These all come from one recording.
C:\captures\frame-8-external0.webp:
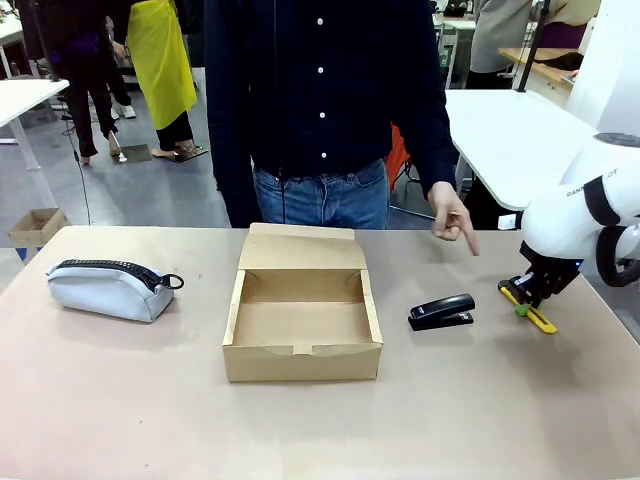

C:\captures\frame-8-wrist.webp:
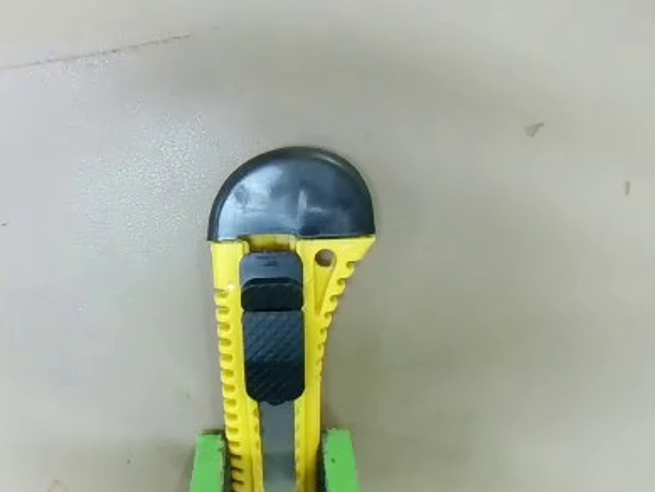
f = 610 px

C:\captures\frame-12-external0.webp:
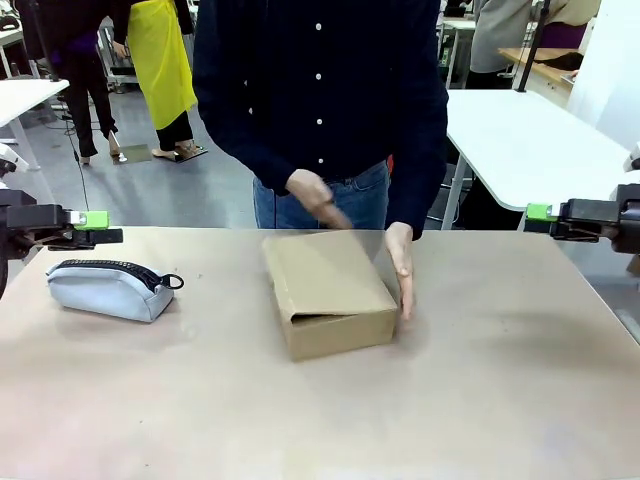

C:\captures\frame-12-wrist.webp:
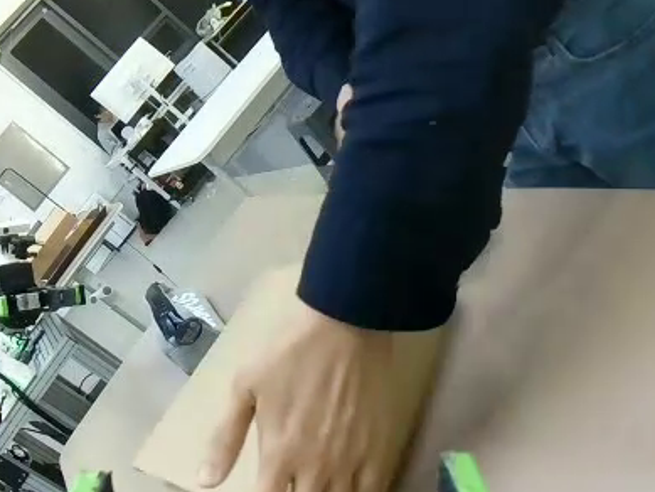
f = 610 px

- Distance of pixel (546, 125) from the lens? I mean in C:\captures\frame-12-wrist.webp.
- 598 mm.
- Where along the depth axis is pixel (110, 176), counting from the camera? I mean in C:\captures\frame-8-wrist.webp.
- 136 mm.
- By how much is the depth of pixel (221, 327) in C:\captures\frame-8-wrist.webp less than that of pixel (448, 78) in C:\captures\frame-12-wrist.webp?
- 196 mm.
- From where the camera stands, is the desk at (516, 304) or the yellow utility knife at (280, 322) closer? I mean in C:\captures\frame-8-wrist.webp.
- The yellow utility knife.
